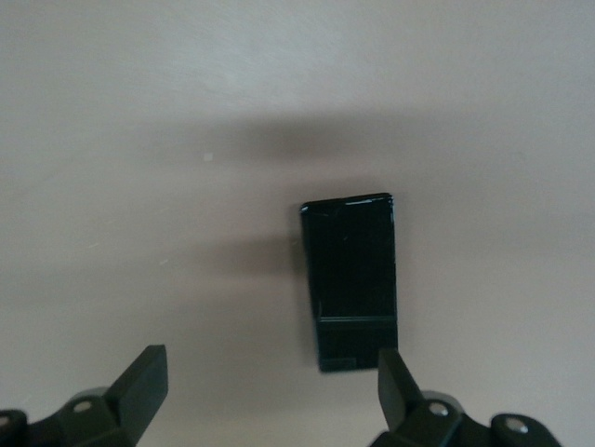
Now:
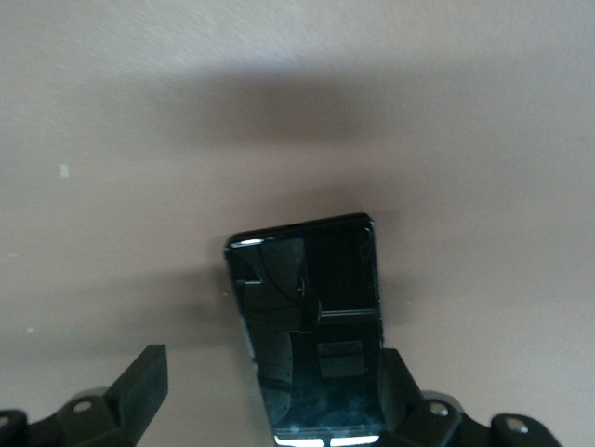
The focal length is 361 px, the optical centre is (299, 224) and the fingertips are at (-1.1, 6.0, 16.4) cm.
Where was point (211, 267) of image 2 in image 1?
[287, 224]
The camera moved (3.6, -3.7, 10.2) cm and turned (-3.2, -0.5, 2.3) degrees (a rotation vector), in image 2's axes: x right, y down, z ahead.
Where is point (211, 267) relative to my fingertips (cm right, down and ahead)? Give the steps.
Match in image 1: (287, 224)
Lens distortion: small
With the camera's turn undone = (287, 224) rotated by (3.2, 0.5, -2.3) degrees = (290, 204)
Disparity in x = 290 - 211 = 79 px
Pixels from centre = 290 - 299 = -9 px
Depth = (focal length × move right - pixels from centre × move ahead) / disparity = (361 × 3.6 - (-9) × 10.2) / 79 = (1299.6 - (-91.8)) / 79 = 1391.4 / 79 = 17.6 cm
Right of the camera = (x - centre x) × depth / focal length = (211 - 299) × 17.6 / 361 = -4.3 cm
Down from the camera = (y - centre y) × depth / focal length = (267 - 224) × 17.6 / 361 = 2.1 cm
Offset = (right, down, depth) - fingertips = (-4.3, 2.1, 17.6) - (-1.1, 6.0, 16.4) = (-3.2, -3.9, 1.2) cm
Is that point where the fingertips would close? no
